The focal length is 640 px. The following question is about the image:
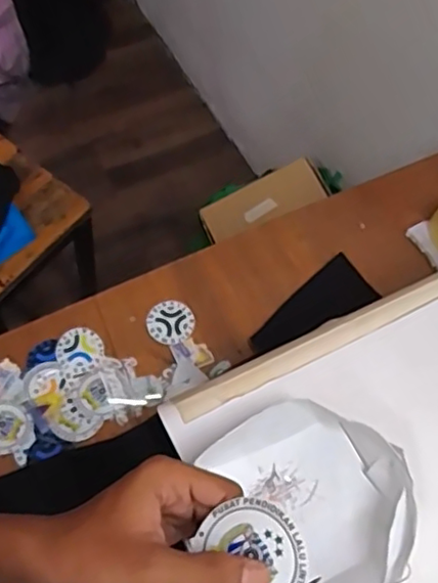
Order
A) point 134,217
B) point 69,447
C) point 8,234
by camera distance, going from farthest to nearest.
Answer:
point 134,217 → point 8,234 → point 69,447

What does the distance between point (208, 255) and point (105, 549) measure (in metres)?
0.531

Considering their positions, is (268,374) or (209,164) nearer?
(268,374)

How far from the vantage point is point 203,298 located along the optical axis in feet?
2.653

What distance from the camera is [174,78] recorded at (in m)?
2.117

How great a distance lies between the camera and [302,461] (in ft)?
1.871

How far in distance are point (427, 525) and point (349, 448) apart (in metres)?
0.091

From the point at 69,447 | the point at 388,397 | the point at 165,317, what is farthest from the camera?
the point at 165,317

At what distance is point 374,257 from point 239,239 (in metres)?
0.183

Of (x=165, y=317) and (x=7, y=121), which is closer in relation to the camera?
(x=165, y=317)

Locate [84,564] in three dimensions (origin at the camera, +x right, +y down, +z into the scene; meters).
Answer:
(-0.074, 0.150, 0.337)

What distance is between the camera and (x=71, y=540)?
1.134 ft

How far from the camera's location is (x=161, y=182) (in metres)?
1.887

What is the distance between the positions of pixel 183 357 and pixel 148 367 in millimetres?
44

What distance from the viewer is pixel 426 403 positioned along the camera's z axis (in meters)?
0.613

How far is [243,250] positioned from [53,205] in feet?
1.537

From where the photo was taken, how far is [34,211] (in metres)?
1.136

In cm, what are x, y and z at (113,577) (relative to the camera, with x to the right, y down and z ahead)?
(-5.7, 15.5, 33.3)

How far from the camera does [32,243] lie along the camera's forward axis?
1.112m

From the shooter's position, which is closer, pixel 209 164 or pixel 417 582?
pixel 417 582

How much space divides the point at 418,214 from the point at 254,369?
1.411ft

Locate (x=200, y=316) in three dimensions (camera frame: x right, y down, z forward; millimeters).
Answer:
(-25, 32, 798)

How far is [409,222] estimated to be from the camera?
0.905 metres
